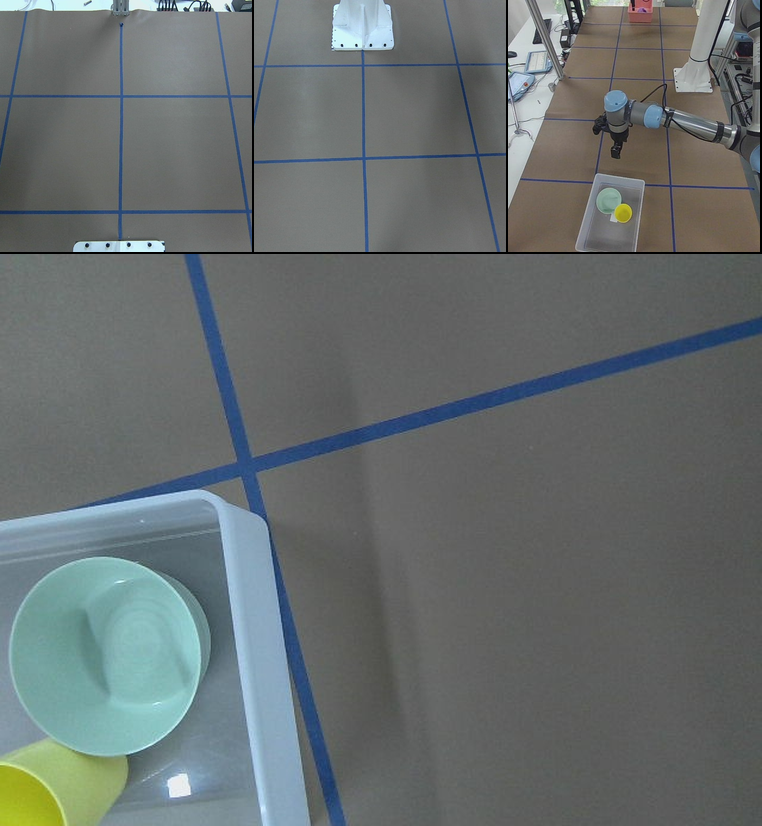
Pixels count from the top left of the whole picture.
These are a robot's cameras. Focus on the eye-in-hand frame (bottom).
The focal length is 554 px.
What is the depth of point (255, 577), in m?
0.31
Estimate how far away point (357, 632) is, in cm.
36.5
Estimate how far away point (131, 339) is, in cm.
36.8
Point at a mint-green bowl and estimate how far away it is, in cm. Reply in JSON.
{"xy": [105, 654], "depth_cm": 37.5}
